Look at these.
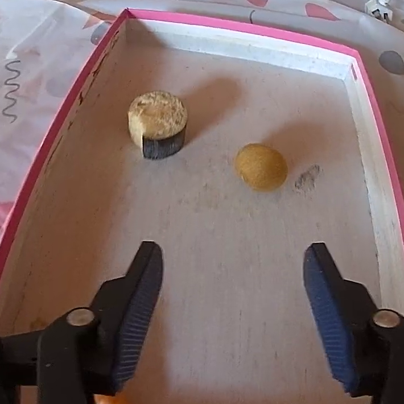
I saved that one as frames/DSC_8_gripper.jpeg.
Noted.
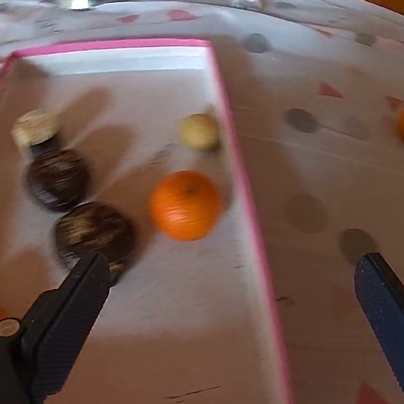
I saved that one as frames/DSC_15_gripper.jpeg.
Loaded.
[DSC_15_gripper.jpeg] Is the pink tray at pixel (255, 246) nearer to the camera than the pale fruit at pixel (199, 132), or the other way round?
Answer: pink tray
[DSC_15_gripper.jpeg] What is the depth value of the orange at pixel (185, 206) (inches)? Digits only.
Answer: 7.0
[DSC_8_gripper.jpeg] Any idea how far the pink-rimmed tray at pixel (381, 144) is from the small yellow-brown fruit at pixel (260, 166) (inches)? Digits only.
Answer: 3.0
